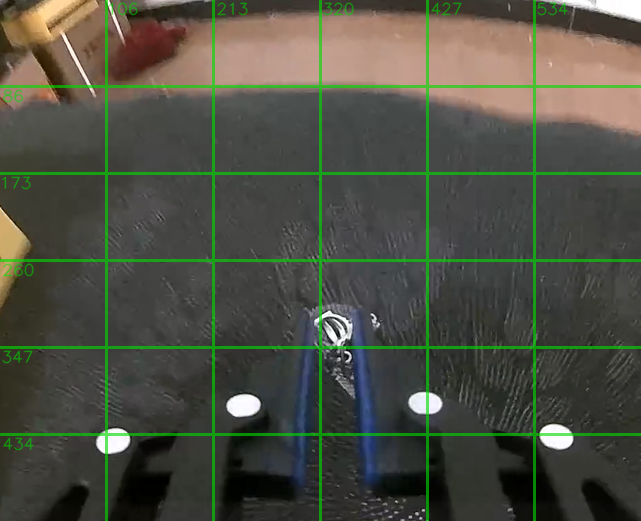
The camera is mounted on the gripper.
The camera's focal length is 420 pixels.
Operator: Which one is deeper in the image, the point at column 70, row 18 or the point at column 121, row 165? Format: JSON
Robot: {"estimate": "point at column 70, row 18"}
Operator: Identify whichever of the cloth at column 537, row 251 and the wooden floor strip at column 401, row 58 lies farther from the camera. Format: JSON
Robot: {"estimate": "wooden floor strip"}
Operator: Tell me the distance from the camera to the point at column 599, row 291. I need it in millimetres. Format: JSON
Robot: {"estimate_mm": 184}
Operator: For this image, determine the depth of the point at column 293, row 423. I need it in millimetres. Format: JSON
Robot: {"estimate_mm": 82}
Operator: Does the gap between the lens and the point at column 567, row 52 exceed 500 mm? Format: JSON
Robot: {"estimate": true}
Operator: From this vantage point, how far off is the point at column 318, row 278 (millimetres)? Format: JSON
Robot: {"estimate_mm": 213}
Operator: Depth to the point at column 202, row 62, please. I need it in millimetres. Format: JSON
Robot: {"estimate_mm": 1211}
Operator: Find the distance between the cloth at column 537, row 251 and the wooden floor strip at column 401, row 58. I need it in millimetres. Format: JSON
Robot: {"estimate_mm": 1045}
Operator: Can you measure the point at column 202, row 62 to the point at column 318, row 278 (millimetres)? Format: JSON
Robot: {"estimate_mm": 1243}
